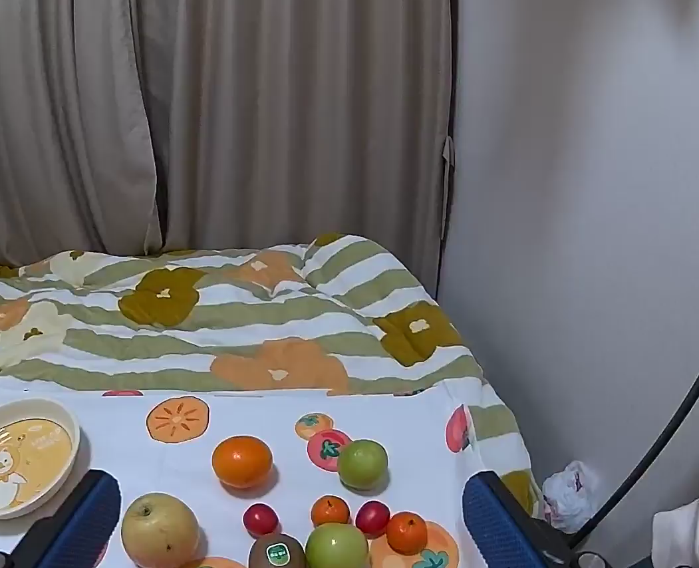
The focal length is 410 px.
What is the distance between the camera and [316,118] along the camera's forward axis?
1.342 m

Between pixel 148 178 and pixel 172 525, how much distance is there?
3.757 ft

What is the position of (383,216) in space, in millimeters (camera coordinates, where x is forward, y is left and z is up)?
(1543, -132, 258)

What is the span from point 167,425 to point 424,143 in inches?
50.80

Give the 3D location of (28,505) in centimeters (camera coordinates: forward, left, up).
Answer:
(25.9, 30.8, -20.4)

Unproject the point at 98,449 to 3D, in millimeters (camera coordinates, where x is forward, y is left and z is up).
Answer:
(382, 292, -186)

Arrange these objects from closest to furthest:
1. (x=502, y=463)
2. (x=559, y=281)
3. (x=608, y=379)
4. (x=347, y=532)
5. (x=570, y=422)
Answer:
1. (x=347, y=532)
2. (x=502, y=463)
3. (x=608, y=379)
4. (x=570, y=422)
5. (x=559, y=281)

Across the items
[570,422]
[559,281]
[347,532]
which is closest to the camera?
[347,532]

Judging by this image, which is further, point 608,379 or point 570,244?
point 570,244

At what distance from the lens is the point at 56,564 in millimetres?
55

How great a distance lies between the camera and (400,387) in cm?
81.0

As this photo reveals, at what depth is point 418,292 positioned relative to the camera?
113.8 cm

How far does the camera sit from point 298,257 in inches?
54.39

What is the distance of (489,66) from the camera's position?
3.650 ft

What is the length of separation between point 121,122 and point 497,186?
1.148 meters

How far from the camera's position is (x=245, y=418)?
46.5 cm

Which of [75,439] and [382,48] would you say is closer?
[75,439]

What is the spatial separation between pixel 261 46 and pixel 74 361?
3.694 feet

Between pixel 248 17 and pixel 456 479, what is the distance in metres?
1.402

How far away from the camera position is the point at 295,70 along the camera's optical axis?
4.102ft

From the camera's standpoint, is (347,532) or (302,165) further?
(302,165)

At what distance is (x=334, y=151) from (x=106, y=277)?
2.882 feet

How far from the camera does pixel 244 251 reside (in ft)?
4.693
